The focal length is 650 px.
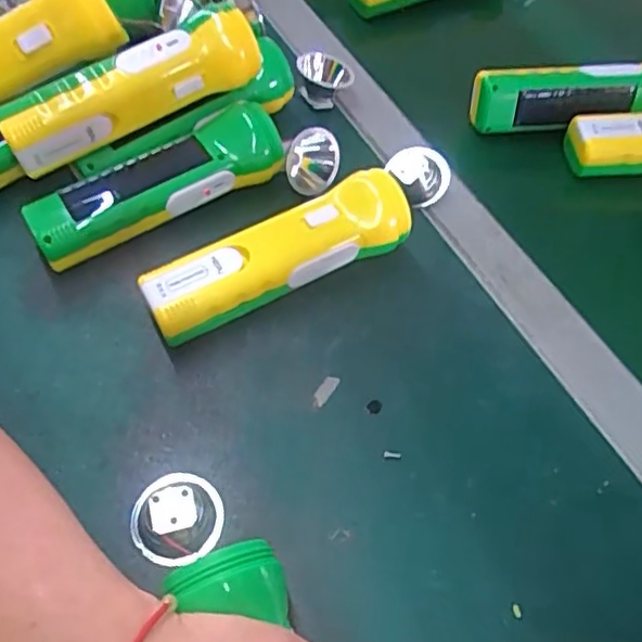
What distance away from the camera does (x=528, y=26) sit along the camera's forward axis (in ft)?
2.251

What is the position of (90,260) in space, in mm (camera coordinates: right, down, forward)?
(-143, -37, 405)

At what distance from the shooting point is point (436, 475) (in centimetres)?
34.7

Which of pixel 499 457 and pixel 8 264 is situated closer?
pixel 499 457

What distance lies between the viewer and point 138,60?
397mm

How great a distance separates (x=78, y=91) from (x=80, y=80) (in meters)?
0.011

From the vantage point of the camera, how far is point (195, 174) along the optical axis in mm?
407

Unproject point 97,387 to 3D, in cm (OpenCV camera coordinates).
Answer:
(-12.4, 3.7, 36.1)

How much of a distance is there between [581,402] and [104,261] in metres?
0.299

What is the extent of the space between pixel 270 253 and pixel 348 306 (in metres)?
0.061

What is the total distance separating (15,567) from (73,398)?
136 millimetres

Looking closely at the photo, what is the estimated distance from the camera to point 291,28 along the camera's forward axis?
1.921 feet

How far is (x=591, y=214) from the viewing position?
21.17 inches

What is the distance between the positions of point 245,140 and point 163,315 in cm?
14.2

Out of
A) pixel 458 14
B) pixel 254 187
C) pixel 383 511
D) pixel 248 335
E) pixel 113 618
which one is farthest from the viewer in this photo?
pixel 458 14

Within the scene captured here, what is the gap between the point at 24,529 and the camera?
244mm

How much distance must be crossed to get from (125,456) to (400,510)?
0.147 meters

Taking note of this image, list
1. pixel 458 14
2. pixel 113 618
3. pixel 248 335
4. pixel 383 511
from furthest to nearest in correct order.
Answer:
pixel 458 14
pixel 248 335
pixel 383 511
pixel 113 618

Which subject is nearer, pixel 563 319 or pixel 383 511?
pixel 383 511

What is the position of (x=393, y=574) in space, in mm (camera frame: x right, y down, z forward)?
(35, 123, 317)

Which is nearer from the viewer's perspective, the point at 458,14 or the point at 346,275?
the point at 346,275

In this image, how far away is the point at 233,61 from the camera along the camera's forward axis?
0.422m

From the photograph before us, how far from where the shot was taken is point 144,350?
376 mm
